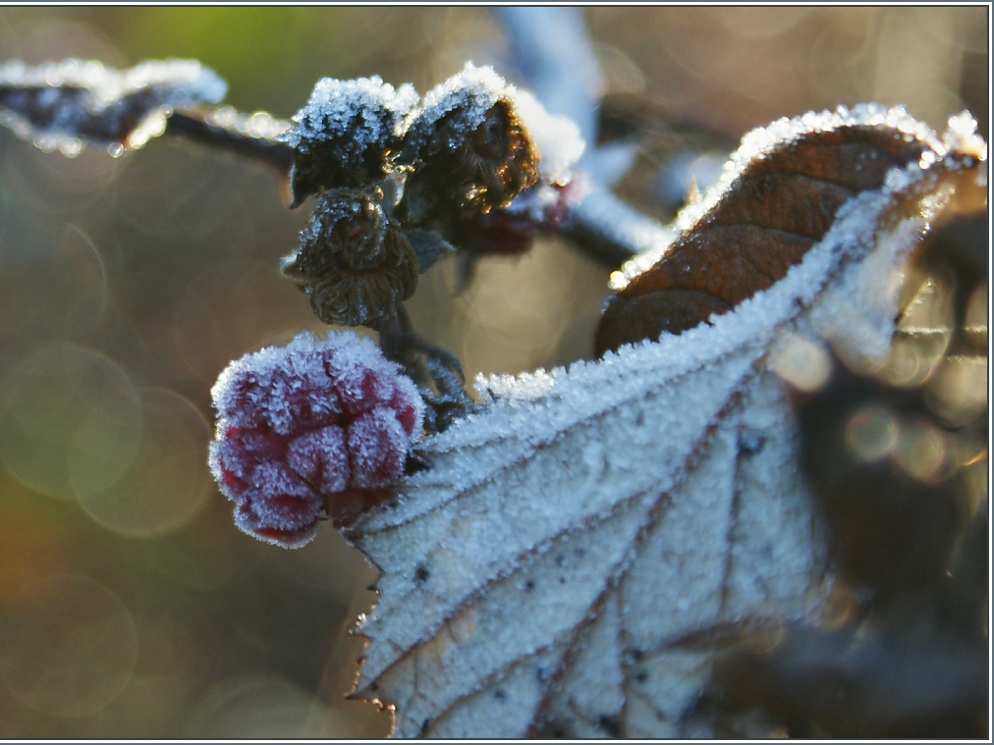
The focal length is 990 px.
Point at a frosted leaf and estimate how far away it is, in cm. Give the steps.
Position in the image: (632, 500)
Edges: (399, 732), (970, 157)
Span in the image = sqrt((970 - 399)**2 + (732 - 157)**2) = 810 px
Actual span ~ 5.4 cm
Distance = focal length * actual span / span in the image = 990 * 5.4 / 810 = 6.6 cm
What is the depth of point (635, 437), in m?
0.067
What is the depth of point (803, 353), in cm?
6.5
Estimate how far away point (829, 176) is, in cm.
6.7
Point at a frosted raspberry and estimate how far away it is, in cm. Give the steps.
Position in the image: (311, 434)
Edges: (236, 503), (389, 361)
Span in the image = sqrt((389 - 236)**2 + (503 - 361)**2) = 209 px
Actual span ~ 1.4 cm
Distance = focal length * actual span / span in the image = 990 * 1.4 / 209 = 6.6 cm
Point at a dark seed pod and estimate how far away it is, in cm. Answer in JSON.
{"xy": [467, 148], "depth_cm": 6.3}
